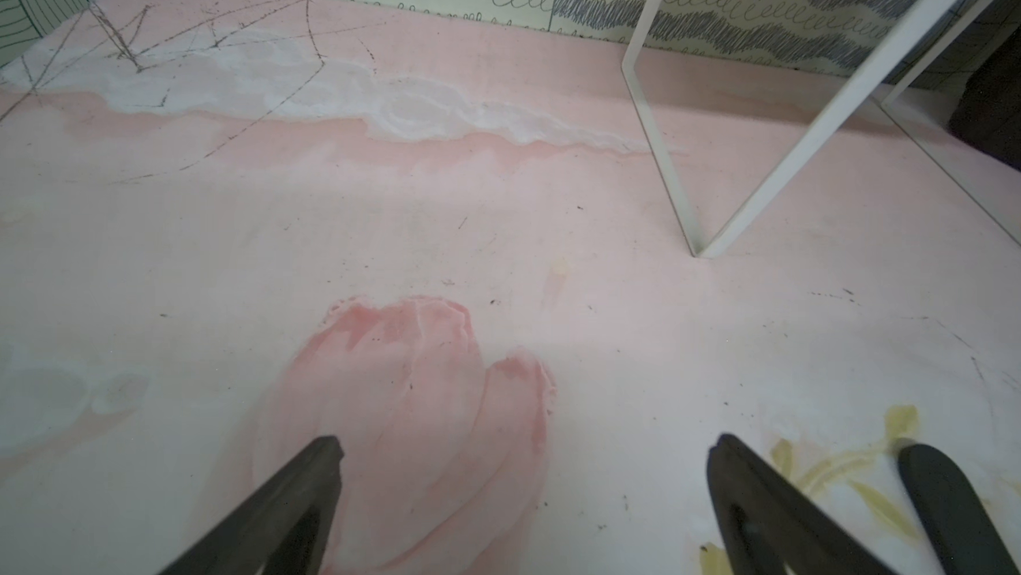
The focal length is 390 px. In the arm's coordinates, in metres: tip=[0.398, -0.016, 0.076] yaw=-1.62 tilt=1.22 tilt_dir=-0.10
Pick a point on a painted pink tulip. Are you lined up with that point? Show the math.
Painted pink tulip: at (438, 422)
Going straight down, the gripper lands at: (503, 507)
Error right in the image ≈ -0.027 m
Error up in the image ≈ 0.026 m
Image right, in the arm's axes = (cos(yaw), sin(yaw)) = (cos(-1.62), sin(-1.62)) = (-0.049, -0.999)
Image up, in the arm's axes = (-sin(yaw), cos(yaw)) = (0.999, -0.049)
Move = error right × image right + error up × image up = -0.027 × (-0.049, -0.999) + 0.026 × (0.999, -0.049) = (0.027, 0.026) m
Target = tip + move = (0.398, -0.016) + (0.027, 0.026) = (0.425, 0.010) m
Length of the move = √(0.027² + 0.026²) = 0.037 m
Lined up (within 0.02 m)? 0.037 ≥ 0.02, so no
